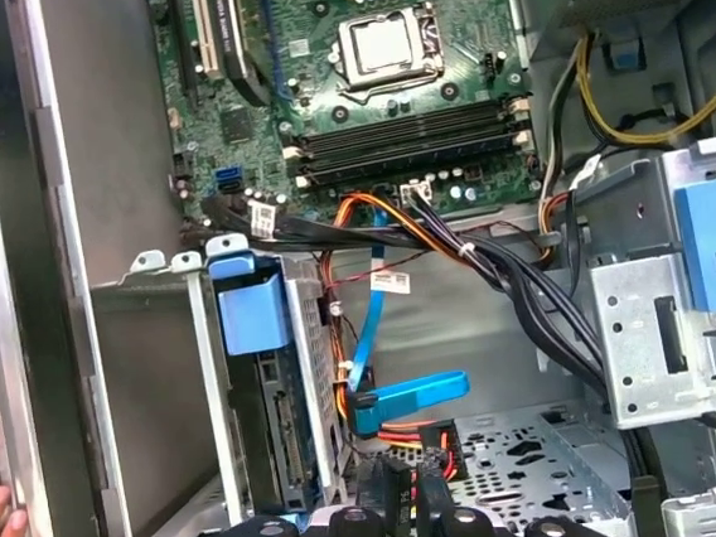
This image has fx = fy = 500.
[INFO] more remote of the surface at 541,243 and the surface at 111,356: the surface at 541,243
[INFO] depth to the surface at 294,467: 0.203 meters
[INFO] the surface at 237,202 depth from viewpoint: 0.337 meters
[INFO] direct distance the surface at 155,266–the surface at 237,202: 0.140 meters
[INFO] measured distance the surface at 294,467 to the surface at 111,356: 0.112 meters
[INFO] the surface at 527,509 observed depth: 0.215 meters
[INFO] the surface at 651,502 range from camera: 0.171 meters
[INFO] distance the surface at 541,243 to the surface at 527,509: 0.156 meters
